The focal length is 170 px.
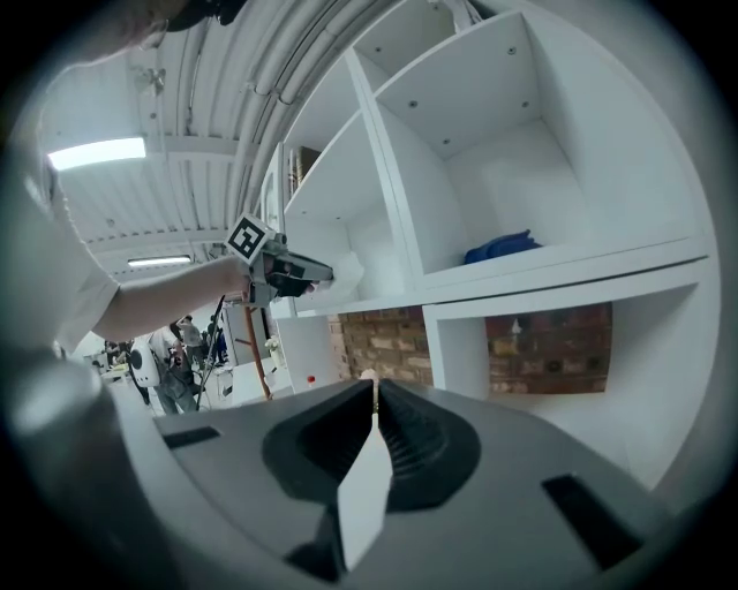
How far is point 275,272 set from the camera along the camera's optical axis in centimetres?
27.6

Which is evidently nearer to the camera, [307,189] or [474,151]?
[474,151]

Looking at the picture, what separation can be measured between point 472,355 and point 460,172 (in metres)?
0.386

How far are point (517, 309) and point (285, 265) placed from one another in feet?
1.034

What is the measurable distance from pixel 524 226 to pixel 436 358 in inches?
12.13

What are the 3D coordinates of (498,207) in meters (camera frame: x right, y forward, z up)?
(0.253, 0.287, 0.174)

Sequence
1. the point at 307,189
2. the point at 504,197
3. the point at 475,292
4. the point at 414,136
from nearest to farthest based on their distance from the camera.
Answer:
the point at 475,292, the point at 414,136, the point at 504,197, the point at 307,189

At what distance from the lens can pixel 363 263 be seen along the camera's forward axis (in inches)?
23.57

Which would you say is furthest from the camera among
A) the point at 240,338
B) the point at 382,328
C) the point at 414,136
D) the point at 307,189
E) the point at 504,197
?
the point at 240,338

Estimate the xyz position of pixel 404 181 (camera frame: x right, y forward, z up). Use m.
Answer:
(0.036, 0.184, 0.134)

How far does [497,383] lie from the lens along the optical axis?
382 millimetres

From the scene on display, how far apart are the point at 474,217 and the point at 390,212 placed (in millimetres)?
243

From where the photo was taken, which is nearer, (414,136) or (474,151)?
(414,136)

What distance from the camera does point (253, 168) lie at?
44.11 inches

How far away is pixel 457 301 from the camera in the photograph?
162mm

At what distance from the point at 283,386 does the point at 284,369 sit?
43.4 cm

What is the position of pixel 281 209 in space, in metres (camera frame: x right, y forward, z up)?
(-0.287, 0.477, 0.266)

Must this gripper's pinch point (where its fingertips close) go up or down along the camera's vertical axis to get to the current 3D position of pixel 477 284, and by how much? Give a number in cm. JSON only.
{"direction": "up", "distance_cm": 6.2}

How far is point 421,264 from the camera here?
178 millimetres

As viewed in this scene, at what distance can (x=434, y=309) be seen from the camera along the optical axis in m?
0.177

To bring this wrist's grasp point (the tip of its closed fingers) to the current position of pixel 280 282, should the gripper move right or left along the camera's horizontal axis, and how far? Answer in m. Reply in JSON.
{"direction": "left", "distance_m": 0.164}

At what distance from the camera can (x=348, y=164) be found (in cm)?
33.4

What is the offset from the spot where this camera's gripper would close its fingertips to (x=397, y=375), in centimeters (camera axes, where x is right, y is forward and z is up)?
(10.0, 53.9, -26.7)

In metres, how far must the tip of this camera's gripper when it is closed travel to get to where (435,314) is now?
0.105

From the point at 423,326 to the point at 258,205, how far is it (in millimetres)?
2094

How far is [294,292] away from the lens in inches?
12.90

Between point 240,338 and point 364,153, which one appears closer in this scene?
point 364,153
